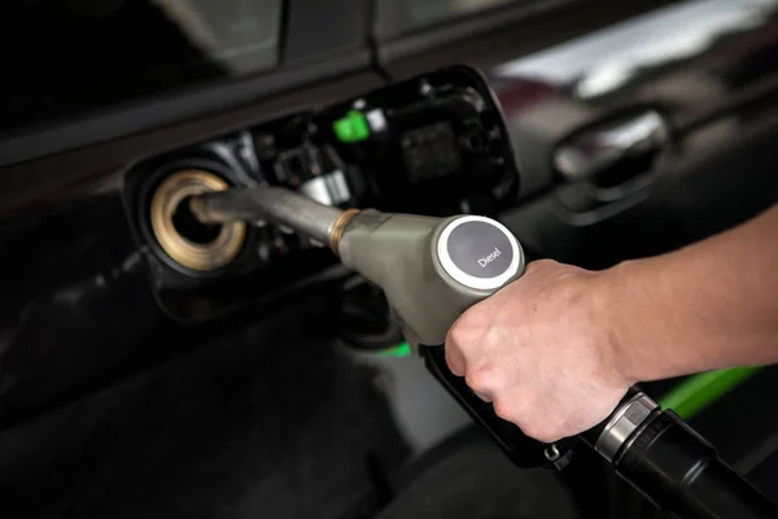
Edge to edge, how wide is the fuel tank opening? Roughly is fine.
approximately 66 millimetres
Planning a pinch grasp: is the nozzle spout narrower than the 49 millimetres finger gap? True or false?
true
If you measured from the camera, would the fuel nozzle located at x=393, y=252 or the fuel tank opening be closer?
the fuel nozzle
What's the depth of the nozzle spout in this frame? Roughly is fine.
approximately 668 millimetres
